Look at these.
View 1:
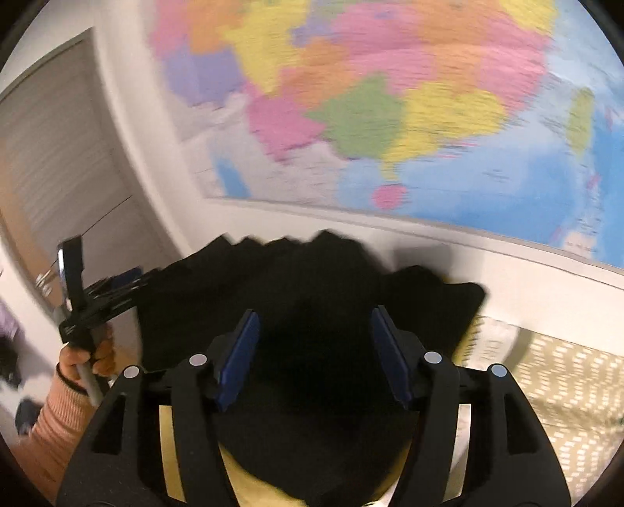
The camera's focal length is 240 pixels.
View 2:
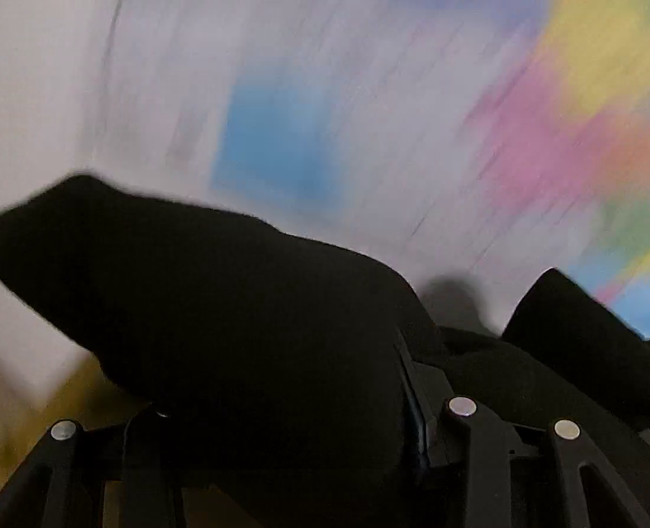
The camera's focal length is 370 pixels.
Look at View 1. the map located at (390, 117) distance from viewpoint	16.1 centimeters.
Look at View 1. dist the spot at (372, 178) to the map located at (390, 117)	6.3 centimeters.
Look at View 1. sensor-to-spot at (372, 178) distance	21.2 centimeters.
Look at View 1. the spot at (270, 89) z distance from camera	21.7 centimeters.
